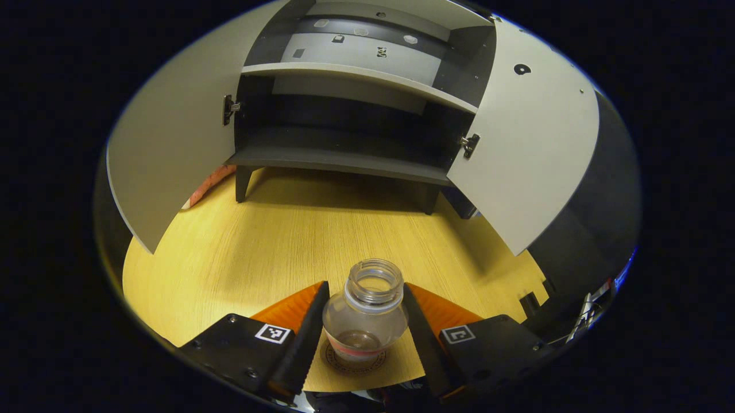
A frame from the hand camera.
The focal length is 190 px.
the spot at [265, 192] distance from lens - 37.1 cm
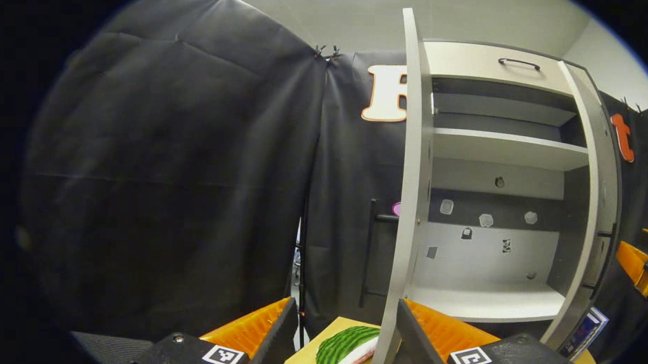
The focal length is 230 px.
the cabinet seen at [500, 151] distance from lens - 42.9 cm
